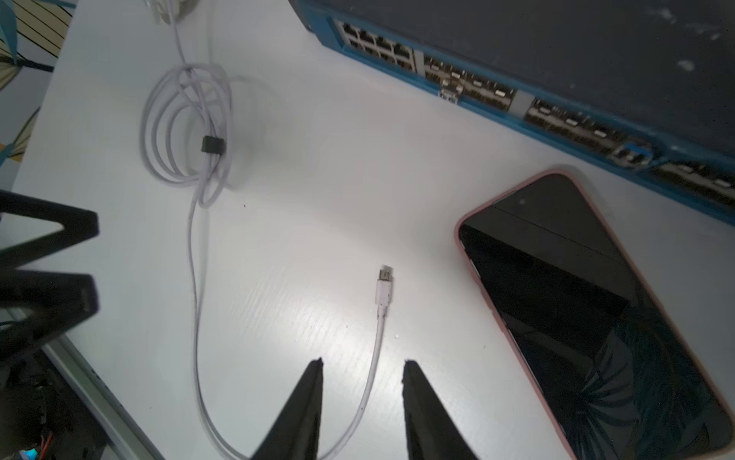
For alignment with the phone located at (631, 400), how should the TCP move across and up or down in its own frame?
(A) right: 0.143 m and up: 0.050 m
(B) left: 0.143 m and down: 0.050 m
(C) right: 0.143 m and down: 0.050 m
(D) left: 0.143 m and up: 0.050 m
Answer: C
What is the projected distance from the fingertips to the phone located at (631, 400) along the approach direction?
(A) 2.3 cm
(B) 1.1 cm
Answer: A
